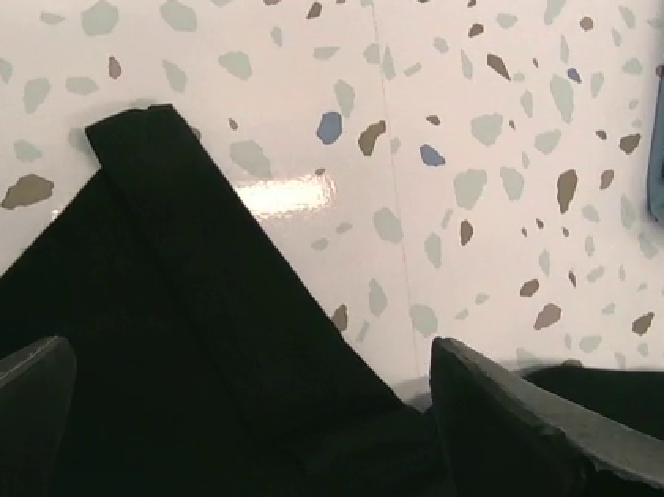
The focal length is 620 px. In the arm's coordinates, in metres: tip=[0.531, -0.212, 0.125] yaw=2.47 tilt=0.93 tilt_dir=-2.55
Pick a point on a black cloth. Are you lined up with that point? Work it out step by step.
Black cloth: at (243, 466)
Going straight down, the gripper lands at: (160, 316)
Offset right in the picture ≈ 0.036 m
Offset up in the picture ≈ -0.065 m
Picture right, in the arm's axes = (cos(yaw), sin(yaw)) = (cos(2.47), sin(2.47)) = (-0.783, 0.622)
Picture up, in the arm's axes = (-sin(yaw), cos(yaw)) = (-0.622, -0.783)
Move = offset right × picture right + offset up × picture up = 0.036 × (-0.783, 0.622) + (-0.065) × (-0.622, -0.783) = (0.012, 0.073) m
New position = tip + move = (0.531, -0.212) + (0.012, 0.073) = (0.543, -0.139) m
Distance to move = √(0.012² + 0.073²) = 0.074 m
Lined up (within 0.02 m)? 0.074 ≥ 0.02, so no
